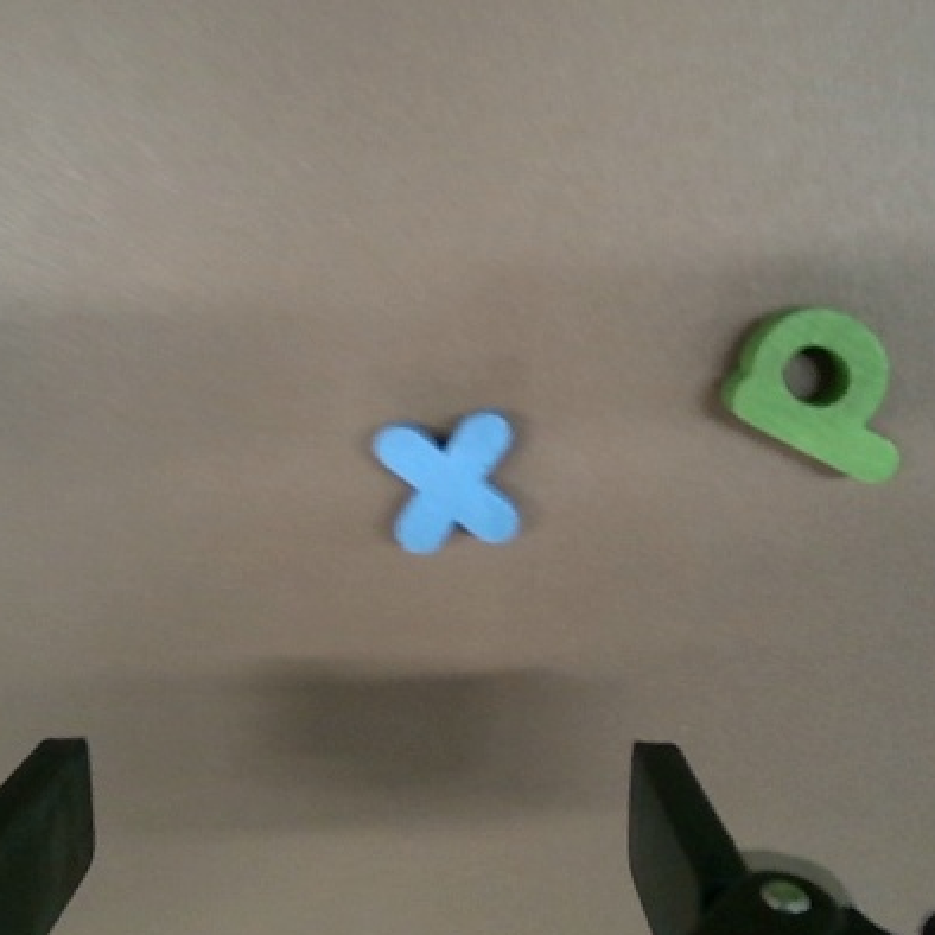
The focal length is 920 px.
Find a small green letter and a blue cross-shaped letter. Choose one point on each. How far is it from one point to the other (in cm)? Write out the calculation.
Small green letter: pixel (824, 425), depth ≈ 16.0 cm
Blue cross-shaped letter: pixel (449, 478), depth ≈ 16.7 cm
Offset in the image plane ≈ 6.6 cm
Depth offset = 16.7 - 16.0 = 0.7 cm
Total distance = sqrt(offset in the image plane^2 + depth offset^2) = sqrt(6.6^2 + 0.7^2) = 6.6 cm
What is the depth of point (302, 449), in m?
0.17
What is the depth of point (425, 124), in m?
0.16
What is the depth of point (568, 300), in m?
0.17
